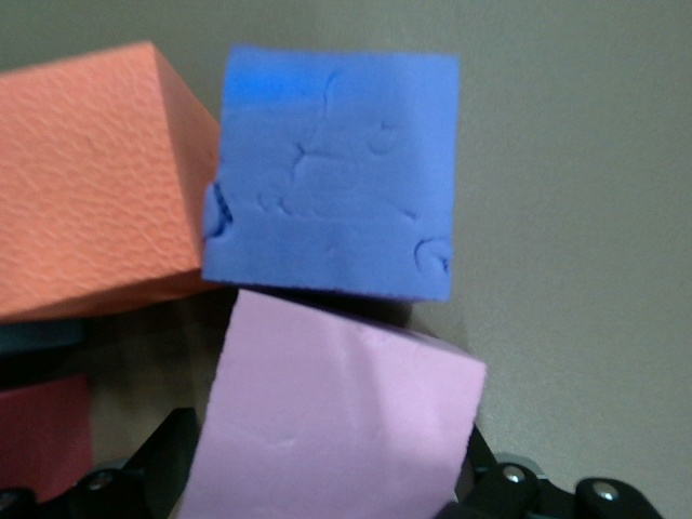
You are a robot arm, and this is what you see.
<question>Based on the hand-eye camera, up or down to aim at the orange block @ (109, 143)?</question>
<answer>The answer is up.</answer>
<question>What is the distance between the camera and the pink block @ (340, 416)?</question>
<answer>Somewhere near 0.095 meters.</answer>
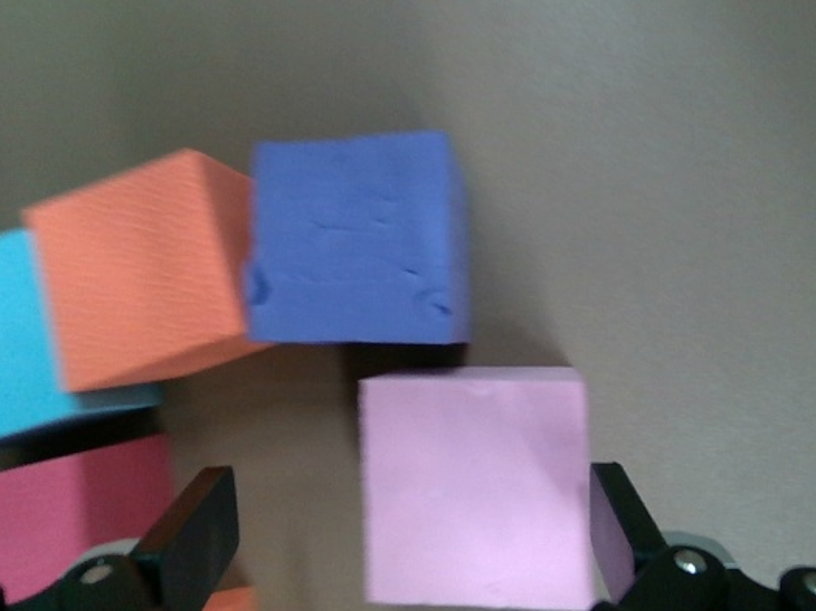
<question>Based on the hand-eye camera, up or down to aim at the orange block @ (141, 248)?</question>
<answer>The answer is up.</answer>
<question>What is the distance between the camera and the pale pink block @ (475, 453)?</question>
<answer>Somewhere near 0.157 meters.</answer>
